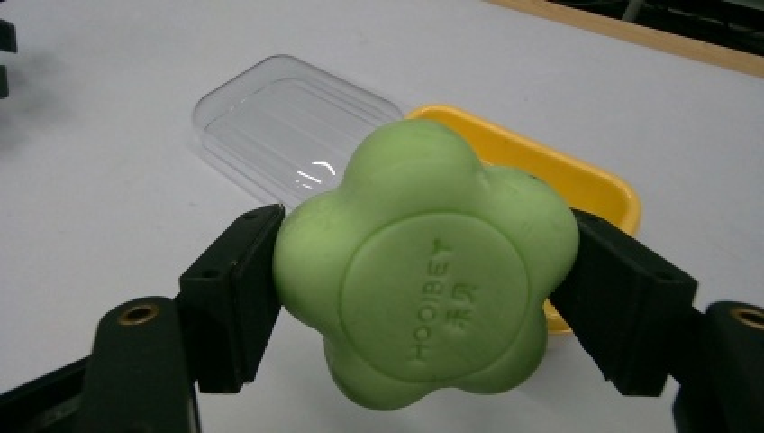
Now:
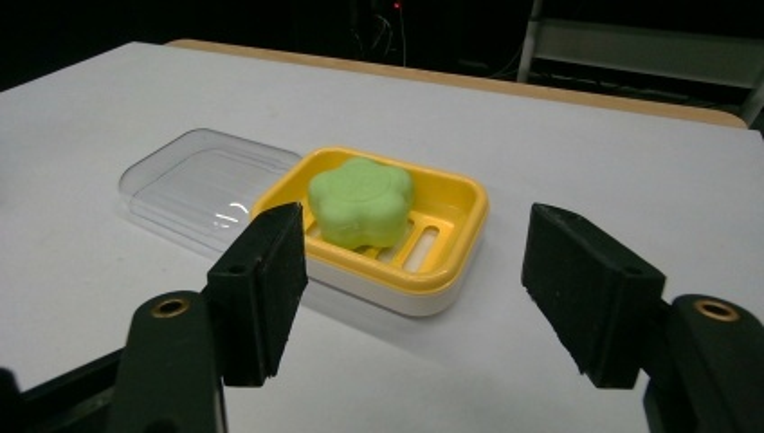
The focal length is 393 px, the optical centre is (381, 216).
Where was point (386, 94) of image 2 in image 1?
[499, 32]
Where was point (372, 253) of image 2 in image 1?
hidden
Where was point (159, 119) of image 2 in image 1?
[235, 34]
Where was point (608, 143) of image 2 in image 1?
out of view
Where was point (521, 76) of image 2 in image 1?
[633, 8]
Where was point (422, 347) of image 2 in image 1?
[530, 382]
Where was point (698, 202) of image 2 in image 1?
out of view
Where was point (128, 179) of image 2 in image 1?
[202, 108]
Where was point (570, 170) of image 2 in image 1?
[735, 171]
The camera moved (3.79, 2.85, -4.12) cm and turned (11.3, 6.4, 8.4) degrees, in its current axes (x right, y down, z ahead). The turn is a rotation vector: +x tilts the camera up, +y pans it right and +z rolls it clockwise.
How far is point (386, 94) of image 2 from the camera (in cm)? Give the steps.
Same point in image 1: (499, 32)
Lens distortion: small
Corrected for the turn = (499, 32) rotated by (-11.3, -6.4, -8.4) degrees = (426, 112)
Disparity in x = 426 − 386 = 40 px
Pixels from centre = 426 − 381 = 45 px
Depth = (focal length × move right − pixels from centre × move ahead) / disparity = (393 × 3.79 − 45 × (-4.12)) / 40 = (1489.47 − (-185.4)) / 40 = 1674.87 / 40 = 41.9 cm
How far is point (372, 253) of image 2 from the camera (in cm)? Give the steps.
Same point in image 1: hidden, so can't triangulate
Estimated depth ≈ 23.6 cm
